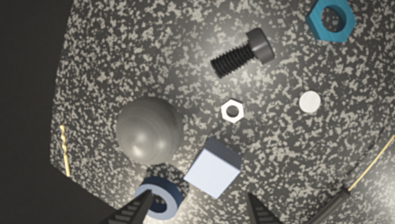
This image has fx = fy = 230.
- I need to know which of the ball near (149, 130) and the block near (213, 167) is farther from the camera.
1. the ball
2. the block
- 2.
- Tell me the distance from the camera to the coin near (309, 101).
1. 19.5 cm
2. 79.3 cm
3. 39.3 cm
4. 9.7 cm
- 1.
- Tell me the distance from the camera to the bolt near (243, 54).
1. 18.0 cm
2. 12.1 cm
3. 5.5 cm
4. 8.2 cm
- 1.
